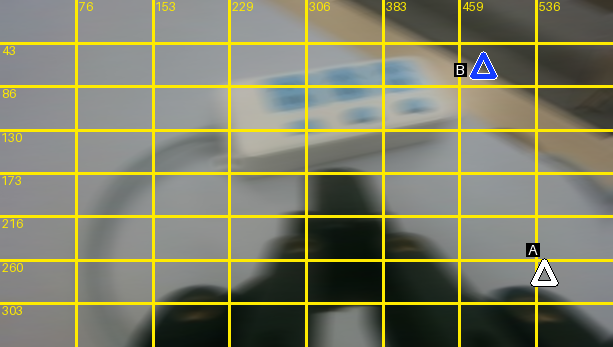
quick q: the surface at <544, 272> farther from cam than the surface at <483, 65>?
no
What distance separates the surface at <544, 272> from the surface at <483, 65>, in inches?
approx. 60.6 in
